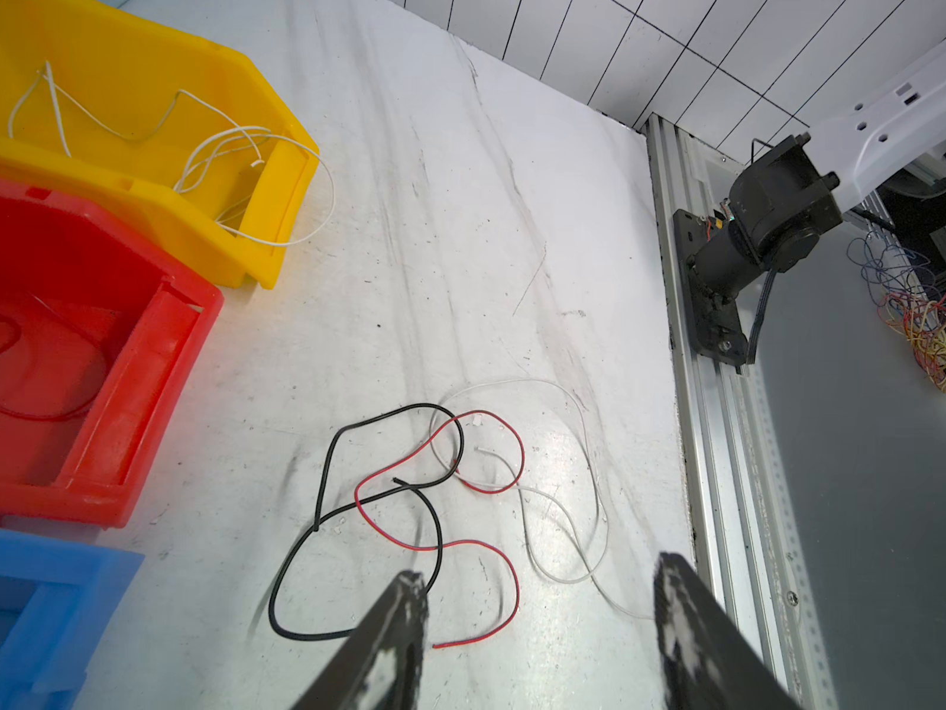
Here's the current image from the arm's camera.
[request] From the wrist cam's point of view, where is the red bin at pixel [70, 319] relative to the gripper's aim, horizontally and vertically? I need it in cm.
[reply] 23.8 left / 0.9 up
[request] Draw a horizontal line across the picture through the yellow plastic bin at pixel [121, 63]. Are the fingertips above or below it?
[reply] below
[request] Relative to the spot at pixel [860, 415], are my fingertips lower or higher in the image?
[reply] lower
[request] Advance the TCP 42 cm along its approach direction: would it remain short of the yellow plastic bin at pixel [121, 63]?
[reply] no
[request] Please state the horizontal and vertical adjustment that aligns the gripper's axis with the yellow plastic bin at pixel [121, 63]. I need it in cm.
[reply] 22.7 left / 12.5 up
